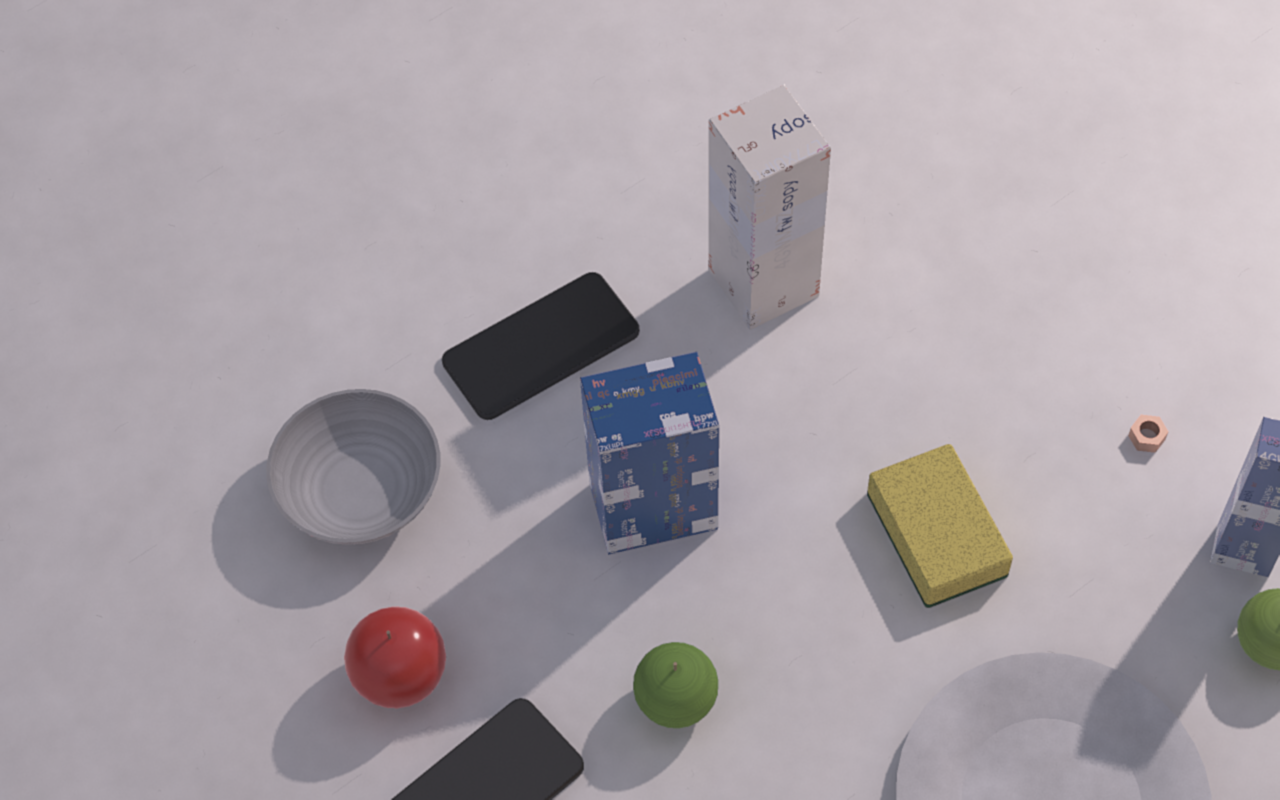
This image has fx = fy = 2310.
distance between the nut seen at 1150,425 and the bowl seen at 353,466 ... 0.64 m
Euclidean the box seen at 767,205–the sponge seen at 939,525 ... 0.28 m
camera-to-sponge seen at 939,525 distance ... 1.77 m
